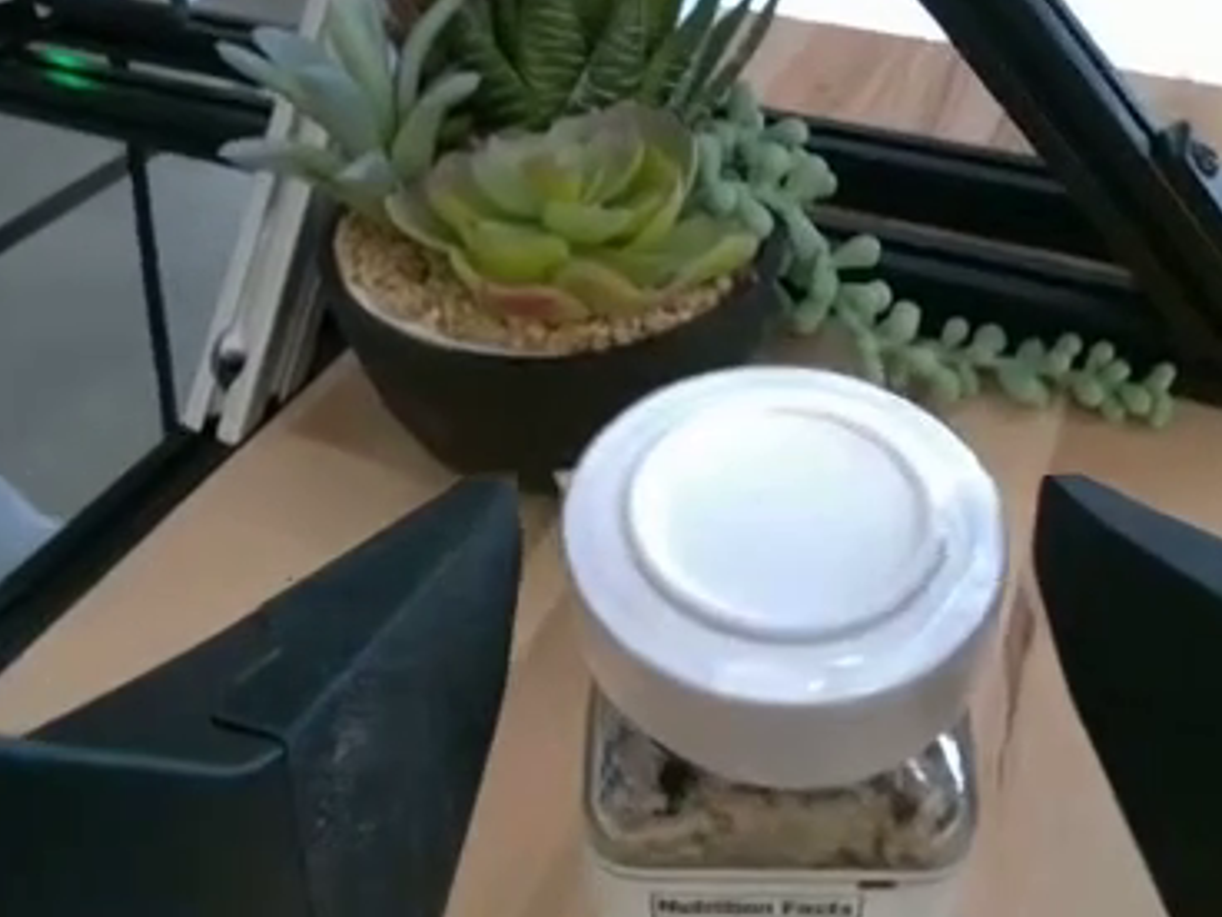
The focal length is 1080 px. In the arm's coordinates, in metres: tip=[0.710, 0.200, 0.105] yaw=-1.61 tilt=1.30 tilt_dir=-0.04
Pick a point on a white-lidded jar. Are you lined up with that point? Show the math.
White-lidded jar: at (772, 529)
Where the gripper would land, going straight down: (786, 517)
Error right in the image ≈ -0.002 m
Error up in the image ≈ -0.003 m
Image right, in the arm's axes = (cos(yaw), sin(yaw)) = (cos(-1.61), sin(-1.61)) = (-0.039, -0.999)
Image up, in the arm's axes = (-sin(yaw), cos(yaw)) = (0.999, -0.039)
Move = error right * image right + error up * image up = -0.002 * (-0.039, -0.999) + (-0.003) * (0.999, -0.039) = (-0.003, 0.002) m
Goal = tip + move = (0.710, 0.200) + (-0.003, 0.002) = (0.707, 0.202) m
Length of the move = sqrt((-0.003)^2 + 0.002^2) = 0.004 m
Lined up (within 0.02 m)? 0.004 < 0.02, so yes
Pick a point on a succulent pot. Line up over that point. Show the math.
Succulent pot: at (549, 260)
Where the gripper would land, going straight down: (786, 517)
Error right in the image ≈ -0.036 m
Error up in the image ≈ 0.093 m
Image right, in the arm's axes = (cos(yaw), sin(yaw)) = (cos(-1.61), sin(-1.61)) = (-0.039, -0.999)
Image up, in the arm's axes = (-sin(yaw), cos(yaw)) = (0.999, -0.039)
Move = error right * image right + error up * image up = -0.036 * (-0.039, -0.999) + 0.093 * (0.999, -0.039) = (0.094, 0.032) m
Goal = tip + move = (0.710, 0.200) + (0.094, 0.032) = (0.804, 0.232) m
Length of the move = sqrt(0.094^2 + 0.032^2) = 0.099 m
Lined up already (within 0.02 m)? 0.099 >= 0.02, so no
